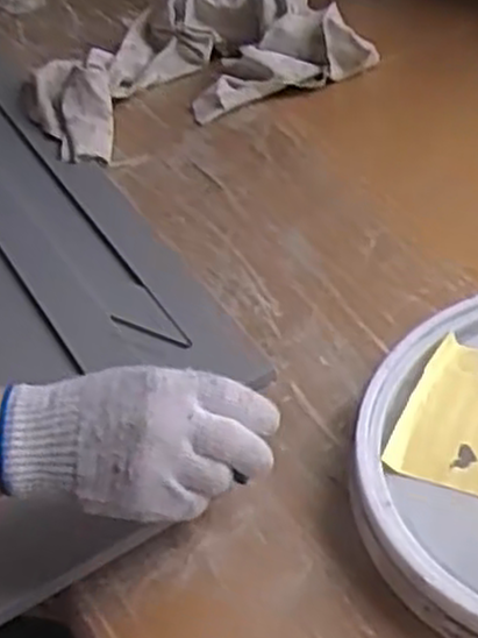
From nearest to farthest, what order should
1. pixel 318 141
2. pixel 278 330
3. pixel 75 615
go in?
pixel 75 615, pixel 278 330, pixel 318 141

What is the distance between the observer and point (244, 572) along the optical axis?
1.884 feet

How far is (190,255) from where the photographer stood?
0.810 m

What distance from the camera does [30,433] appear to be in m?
0.514

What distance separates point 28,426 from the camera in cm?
51.6

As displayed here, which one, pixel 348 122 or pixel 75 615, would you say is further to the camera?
pixel 348 122

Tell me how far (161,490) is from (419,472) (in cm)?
18.0

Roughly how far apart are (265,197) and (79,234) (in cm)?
17.7

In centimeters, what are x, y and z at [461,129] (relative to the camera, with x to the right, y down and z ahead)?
(22.9, -19.4, 93.9)

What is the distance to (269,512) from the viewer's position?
603 mm

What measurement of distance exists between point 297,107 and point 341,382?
0.411 metres

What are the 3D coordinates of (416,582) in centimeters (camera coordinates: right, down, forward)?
(10.5, 15.5, 52.1)

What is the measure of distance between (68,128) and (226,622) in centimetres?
57.9

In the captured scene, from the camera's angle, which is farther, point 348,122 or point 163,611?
point 348,122

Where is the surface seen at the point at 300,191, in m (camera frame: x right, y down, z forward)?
(0.059, -0.121, 0.877)

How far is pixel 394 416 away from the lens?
617 mm

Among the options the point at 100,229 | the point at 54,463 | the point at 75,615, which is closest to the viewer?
the point at 54,463

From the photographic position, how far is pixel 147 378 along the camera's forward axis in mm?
514

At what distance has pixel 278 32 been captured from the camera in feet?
3.356

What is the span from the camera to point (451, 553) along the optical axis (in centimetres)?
53.5

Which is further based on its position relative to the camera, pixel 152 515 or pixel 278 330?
pixel 278 330

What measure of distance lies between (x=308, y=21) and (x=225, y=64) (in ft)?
0.341

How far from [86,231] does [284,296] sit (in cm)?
20.0
